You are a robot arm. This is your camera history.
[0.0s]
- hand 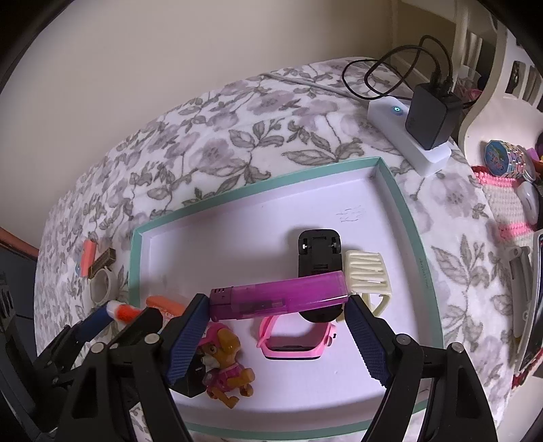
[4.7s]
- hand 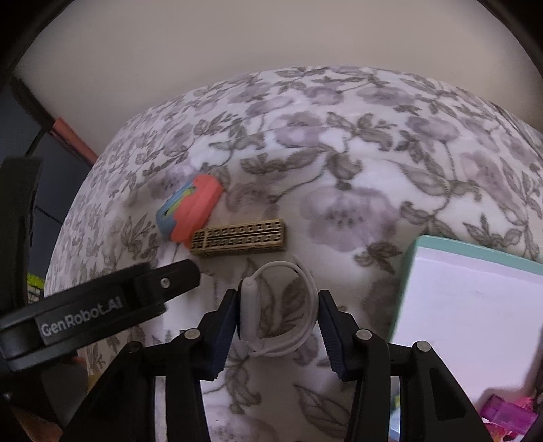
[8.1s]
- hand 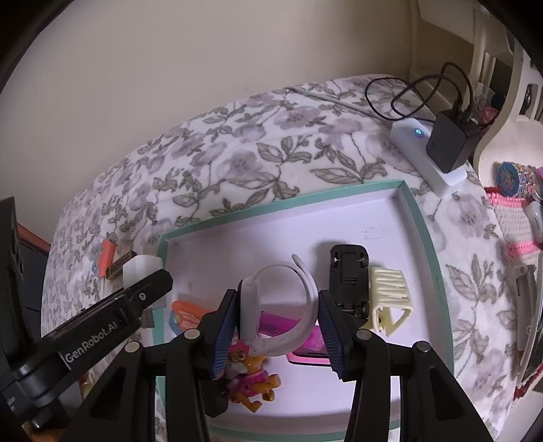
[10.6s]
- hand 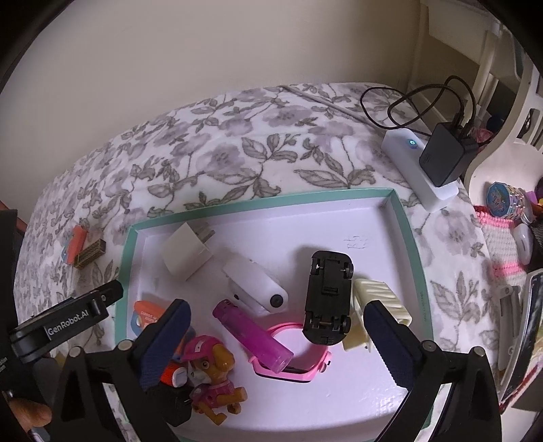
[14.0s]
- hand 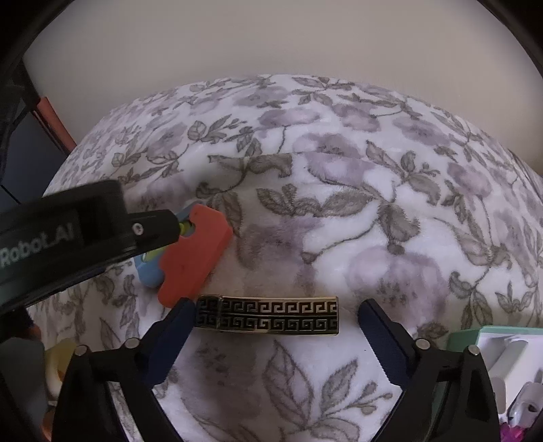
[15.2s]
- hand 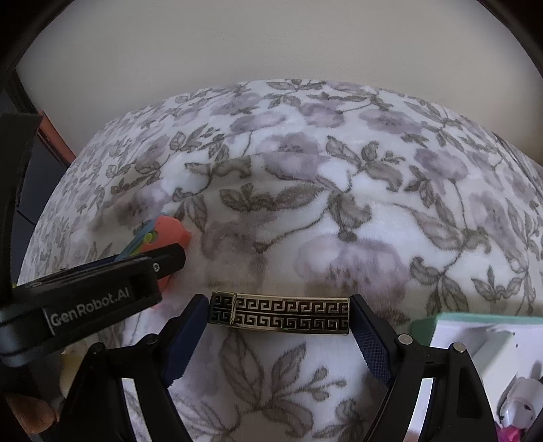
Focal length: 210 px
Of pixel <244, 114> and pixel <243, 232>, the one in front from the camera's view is pixel <243, 232>.
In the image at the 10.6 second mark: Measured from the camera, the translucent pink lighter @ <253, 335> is 6 in away.
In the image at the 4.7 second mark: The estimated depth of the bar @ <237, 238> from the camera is 6 in.
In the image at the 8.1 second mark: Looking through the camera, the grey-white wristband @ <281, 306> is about 8 in away.
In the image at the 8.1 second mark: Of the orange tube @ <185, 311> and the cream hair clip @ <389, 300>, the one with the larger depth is the orange tube.
